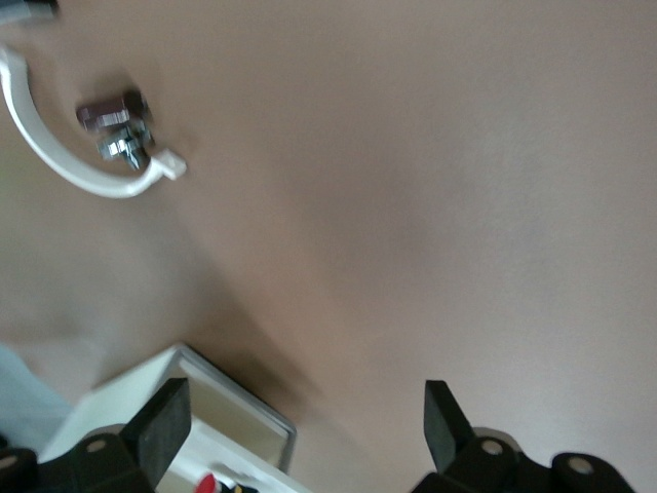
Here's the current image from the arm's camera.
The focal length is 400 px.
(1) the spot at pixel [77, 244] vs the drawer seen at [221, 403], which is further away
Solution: drawer seen at [221, 403]
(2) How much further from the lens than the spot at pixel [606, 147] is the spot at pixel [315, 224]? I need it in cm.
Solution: 10.7
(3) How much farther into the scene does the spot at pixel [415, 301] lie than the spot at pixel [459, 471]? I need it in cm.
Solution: 37.9
